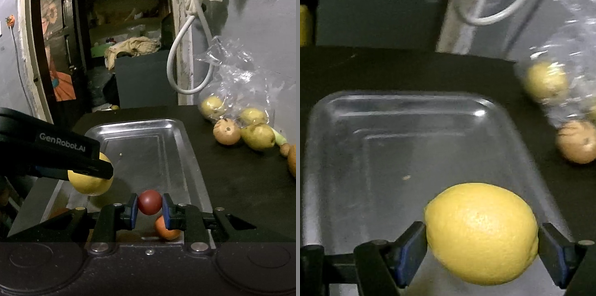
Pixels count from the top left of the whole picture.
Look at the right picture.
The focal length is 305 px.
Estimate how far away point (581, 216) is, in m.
0.291
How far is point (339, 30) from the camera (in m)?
0.931
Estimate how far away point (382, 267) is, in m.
0.087
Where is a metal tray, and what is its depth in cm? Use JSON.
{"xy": [414, 134], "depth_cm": 29.5}
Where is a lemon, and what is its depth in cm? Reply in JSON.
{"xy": [481, 232], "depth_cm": 13.7}
